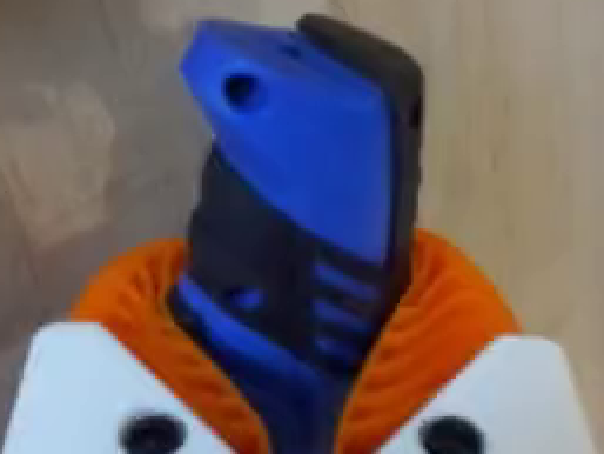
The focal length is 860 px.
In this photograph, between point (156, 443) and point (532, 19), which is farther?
point (532, 19)

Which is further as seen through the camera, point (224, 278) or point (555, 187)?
point (555, 187)

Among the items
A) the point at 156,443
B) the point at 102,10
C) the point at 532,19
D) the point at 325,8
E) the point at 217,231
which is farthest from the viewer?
the point at 532,19

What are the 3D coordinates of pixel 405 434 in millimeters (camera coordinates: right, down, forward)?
(16, 33, 137)

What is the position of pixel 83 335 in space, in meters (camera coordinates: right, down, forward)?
(-0.040, 0.020, 0.157)

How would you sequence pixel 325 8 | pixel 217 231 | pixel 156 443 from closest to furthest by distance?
pixel 156 443, pixel 217 231, pixel 325 8

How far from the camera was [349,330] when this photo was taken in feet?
0.551

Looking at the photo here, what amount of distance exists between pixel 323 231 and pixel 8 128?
2.97 inches

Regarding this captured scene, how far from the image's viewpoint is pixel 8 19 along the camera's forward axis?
0.178 metres

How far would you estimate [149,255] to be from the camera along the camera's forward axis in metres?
0.179

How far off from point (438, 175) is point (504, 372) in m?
0.126

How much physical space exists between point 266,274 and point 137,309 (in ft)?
0.088

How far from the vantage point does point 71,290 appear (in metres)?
0.205

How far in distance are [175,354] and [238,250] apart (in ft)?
0.075

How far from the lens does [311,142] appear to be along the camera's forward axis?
0.152 meters

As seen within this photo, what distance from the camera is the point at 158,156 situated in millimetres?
209

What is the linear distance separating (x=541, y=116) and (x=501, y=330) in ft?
0.477

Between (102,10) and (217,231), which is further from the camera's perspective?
(102,10)

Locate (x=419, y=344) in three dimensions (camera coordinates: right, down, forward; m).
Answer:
(0.022, 0.022, 0.164)

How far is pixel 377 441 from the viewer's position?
0.143 metres

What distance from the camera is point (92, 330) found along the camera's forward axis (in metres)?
0.159

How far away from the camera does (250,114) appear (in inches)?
5.89

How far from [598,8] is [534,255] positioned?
8.9 cm
